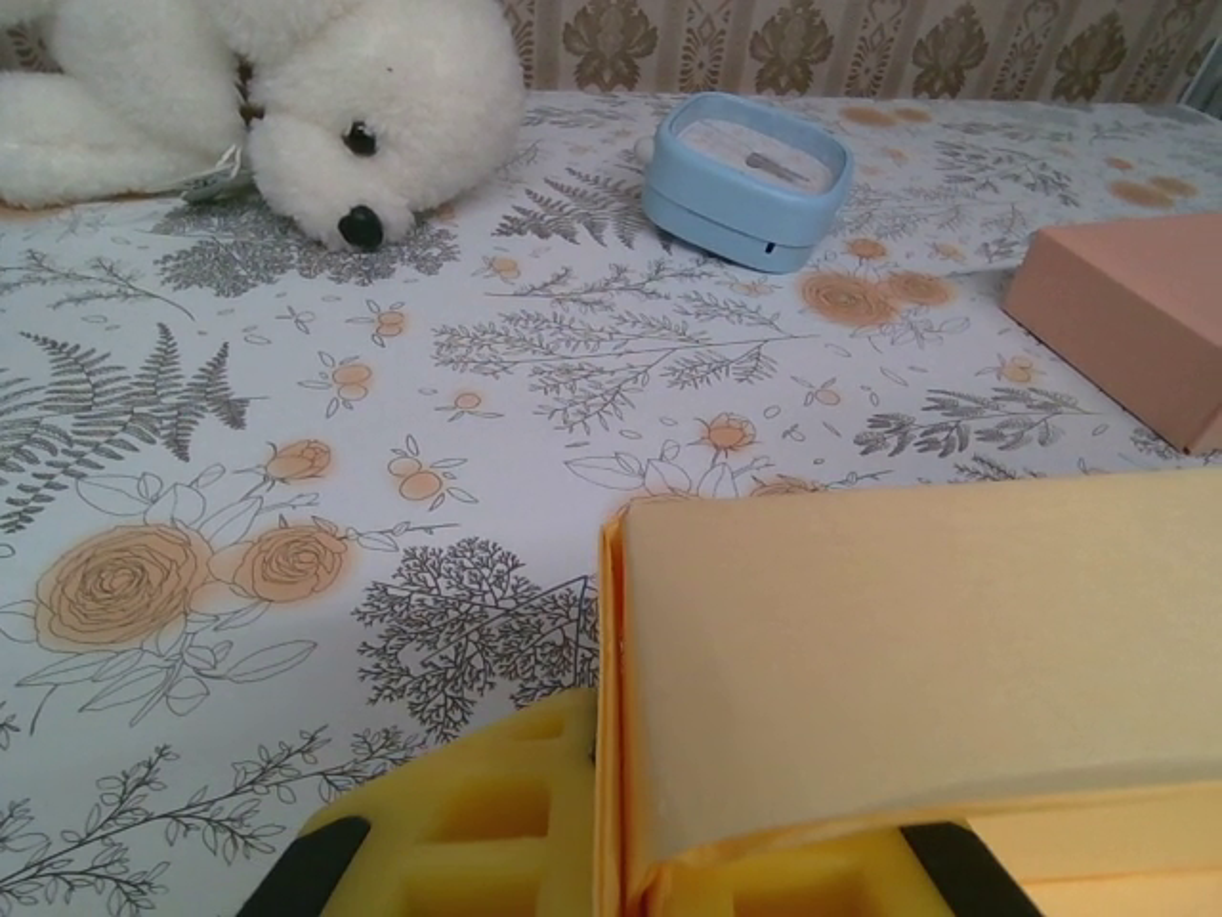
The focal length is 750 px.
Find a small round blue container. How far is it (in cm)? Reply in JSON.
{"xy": [766, 224], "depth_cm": 32.5}
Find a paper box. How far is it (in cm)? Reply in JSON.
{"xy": [1121, 297], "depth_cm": 28.7}
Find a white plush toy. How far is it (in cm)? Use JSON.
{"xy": [388, 104], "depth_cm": 28.2}
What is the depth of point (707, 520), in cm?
7.7
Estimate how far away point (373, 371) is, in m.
0.264
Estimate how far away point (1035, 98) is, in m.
0.639
